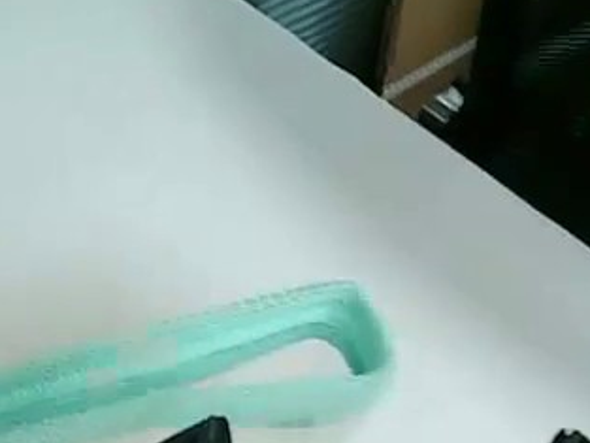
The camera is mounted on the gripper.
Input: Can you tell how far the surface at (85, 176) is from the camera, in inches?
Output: around 18.3 in
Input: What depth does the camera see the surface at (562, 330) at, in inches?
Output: around 17.7 in
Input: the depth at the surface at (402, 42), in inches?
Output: around 47.7 in
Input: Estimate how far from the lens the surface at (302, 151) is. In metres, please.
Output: around 0.498 m
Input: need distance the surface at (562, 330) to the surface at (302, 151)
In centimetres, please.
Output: around 17.6 cm
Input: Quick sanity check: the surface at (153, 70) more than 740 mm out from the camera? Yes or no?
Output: no
